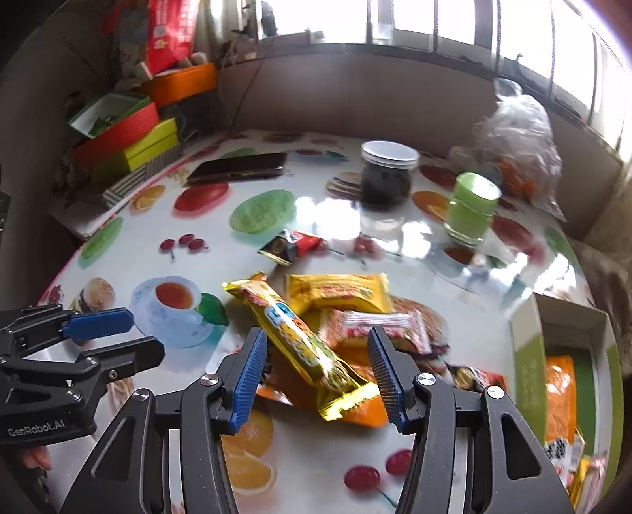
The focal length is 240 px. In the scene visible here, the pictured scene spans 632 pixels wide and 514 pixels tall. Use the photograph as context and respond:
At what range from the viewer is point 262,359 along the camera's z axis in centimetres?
10.9

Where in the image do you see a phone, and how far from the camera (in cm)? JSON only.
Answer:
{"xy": [237, 166], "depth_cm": 34.7}

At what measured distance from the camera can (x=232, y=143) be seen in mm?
468

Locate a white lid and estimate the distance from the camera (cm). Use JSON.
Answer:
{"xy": [390, 152], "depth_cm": 25.5}

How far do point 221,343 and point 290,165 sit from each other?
299mm

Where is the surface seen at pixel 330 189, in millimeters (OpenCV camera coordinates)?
(19, -104, 306)

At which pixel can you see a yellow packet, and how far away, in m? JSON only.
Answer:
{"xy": [340, 293], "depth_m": 0.170}

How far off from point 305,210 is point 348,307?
145 millimetres

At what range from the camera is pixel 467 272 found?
0.669 ft

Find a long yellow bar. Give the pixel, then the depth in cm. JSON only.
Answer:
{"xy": [300, 340], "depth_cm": 13.4}

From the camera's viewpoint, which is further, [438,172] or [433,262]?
[438,172]

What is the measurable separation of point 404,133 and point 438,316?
431 mm

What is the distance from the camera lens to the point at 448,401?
6.1 centimetres

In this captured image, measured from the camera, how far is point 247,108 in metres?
0.50

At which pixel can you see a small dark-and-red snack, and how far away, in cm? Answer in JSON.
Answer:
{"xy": [290, 245], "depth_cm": 19.9}

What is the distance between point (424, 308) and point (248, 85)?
0.62m

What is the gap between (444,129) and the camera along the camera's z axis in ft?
1.30

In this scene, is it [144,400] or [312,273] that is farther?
[312,273]

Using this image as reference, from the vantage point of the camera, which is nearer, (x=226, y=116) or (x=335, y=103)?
(x=335, y=103)

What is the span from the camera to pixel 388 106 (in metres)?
0.42

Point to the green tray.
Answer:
(525, 356)

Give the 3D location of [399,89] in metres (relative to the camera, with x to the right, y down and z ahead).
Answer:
(0.175, -0.374, 0.381)

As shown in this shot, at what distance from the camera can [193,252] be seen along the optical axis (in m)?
0.23
